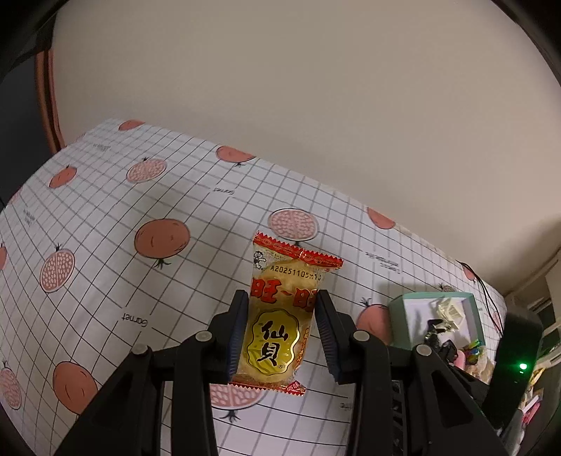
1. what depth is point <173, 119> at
It's 376 mm away.
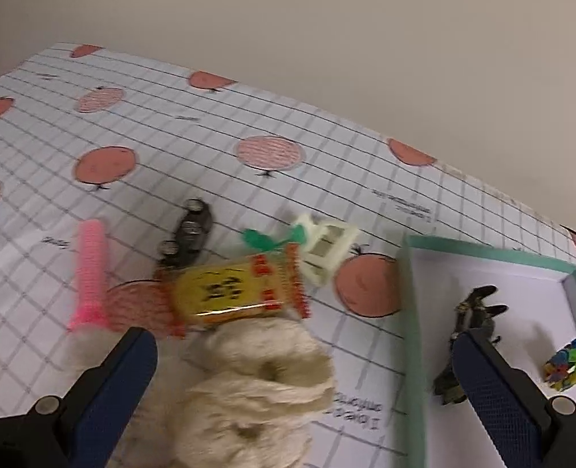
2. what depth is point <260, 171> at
It's 350 mm away.
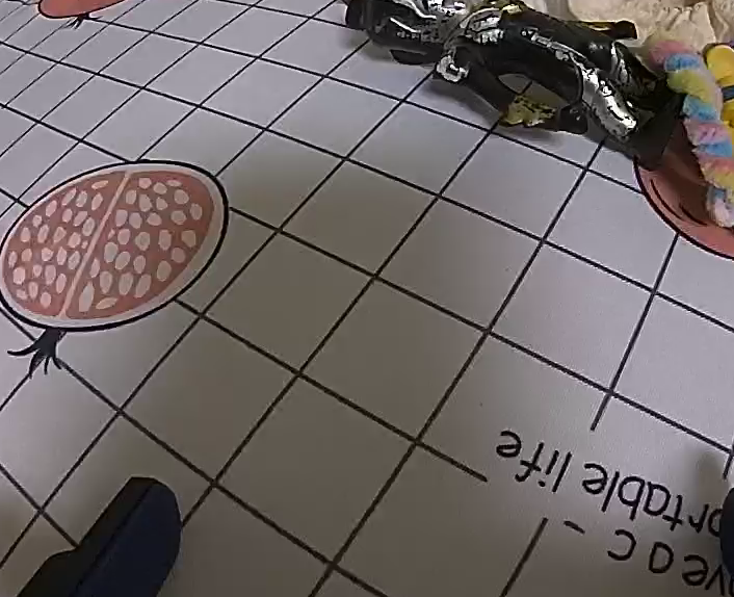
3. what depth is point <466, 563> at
It's 104 mm away.
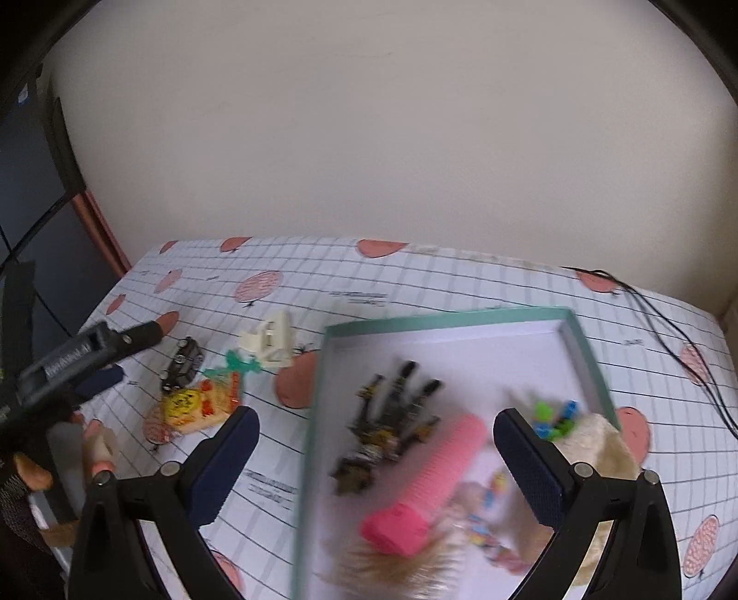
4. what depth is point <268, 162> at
It's 393 mm away.
